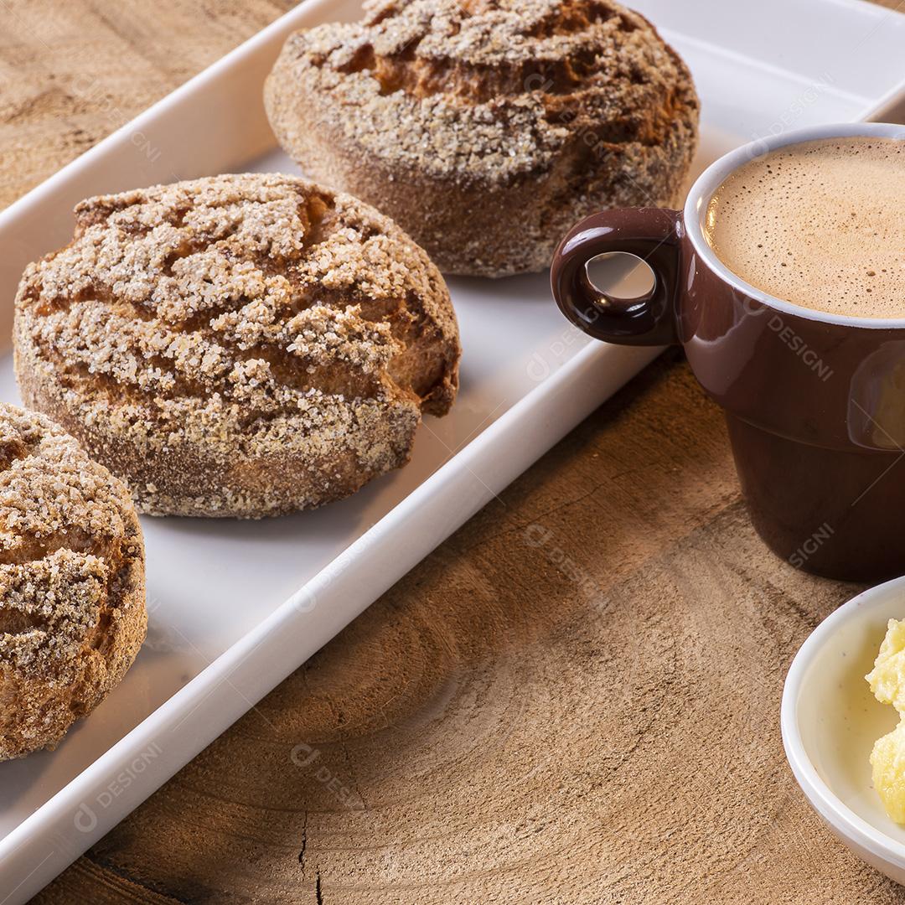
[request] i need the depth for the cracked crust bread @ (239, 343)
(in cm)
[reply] 40.5 centimeters
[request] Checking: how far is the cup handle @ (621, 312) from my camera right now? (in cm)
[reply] 39.7 centimeters
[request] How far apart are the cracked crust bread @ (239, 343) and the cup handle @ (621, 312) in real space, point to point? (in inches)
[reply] 3.2 inches
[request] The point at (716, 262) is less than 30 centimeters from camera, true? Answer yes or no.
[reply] no
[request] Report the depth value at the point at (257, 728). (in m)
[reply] 0.383 meters
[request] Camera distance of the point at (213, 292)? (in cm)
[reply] 40.8 centimeters
